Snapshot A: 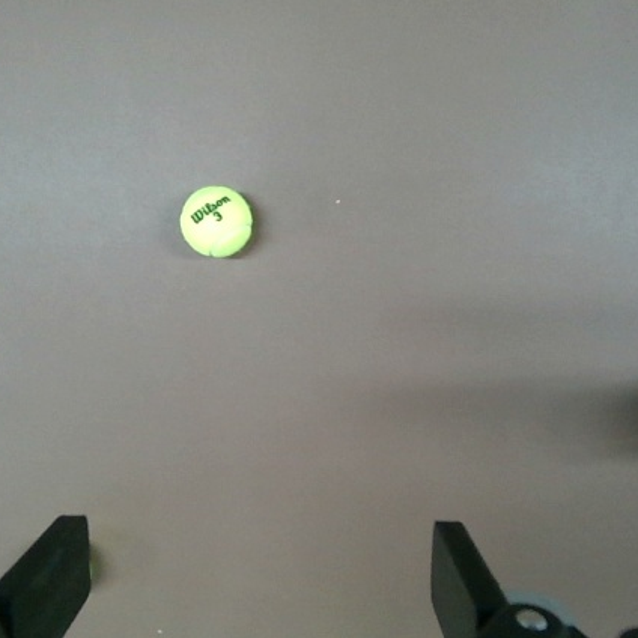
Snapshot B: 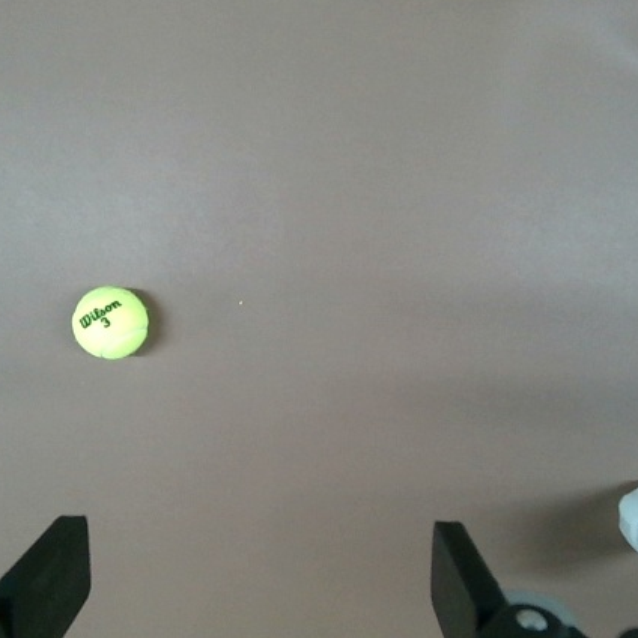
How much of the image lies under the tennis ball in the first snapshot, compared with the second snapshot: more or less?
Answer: More.
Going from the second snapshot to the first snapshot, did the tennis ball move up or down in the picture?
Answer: Up.
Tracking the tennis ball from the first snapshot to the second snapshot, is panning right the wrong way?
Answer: Yes.
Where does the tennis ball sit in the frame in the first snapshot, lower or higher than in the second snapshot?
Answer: Higher.
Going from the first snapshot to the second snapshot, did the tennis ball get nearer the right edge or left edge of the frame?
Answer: Left edge.
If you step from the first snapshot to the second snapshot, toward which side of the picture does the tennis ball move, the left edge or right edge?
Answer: Left edge.
